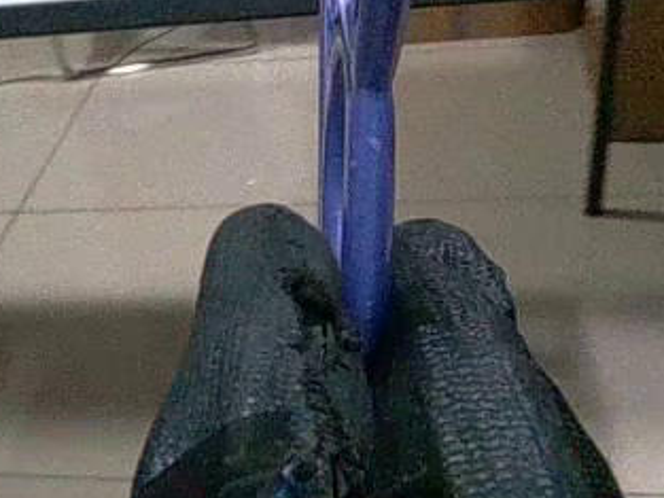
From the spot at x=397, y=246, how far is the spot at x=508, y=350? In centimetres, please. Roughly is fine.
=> 2
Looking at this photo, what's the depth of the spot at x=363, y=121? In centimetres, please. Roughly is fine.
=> 8
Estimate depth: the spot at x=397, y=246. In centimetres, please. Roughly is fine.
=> 9
